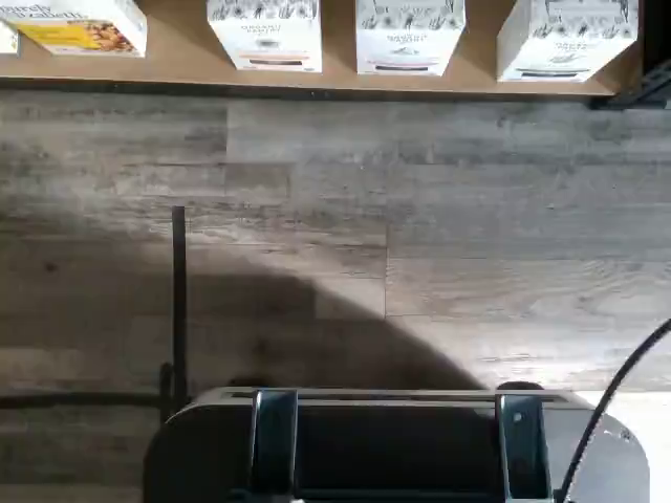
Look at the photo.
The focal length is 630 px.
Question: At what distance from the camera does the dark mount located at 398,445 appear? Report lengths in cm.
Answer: 56.1

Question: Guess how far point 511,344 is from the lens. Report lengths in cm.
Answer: 95.3

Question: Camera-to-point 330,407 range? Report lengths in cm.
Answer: 56.8

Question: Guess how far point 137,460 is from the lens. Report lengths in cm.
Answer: 96.8

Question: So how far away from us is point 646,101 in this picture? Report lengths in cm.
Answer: 92.0

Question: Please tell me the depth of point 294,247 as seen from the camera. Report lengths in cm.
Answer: 96.3

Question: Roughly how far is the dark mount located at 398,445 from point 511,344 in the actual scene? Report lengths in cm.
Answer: 44.3

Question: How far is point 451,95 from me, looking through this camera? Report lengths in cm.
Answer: 94.0

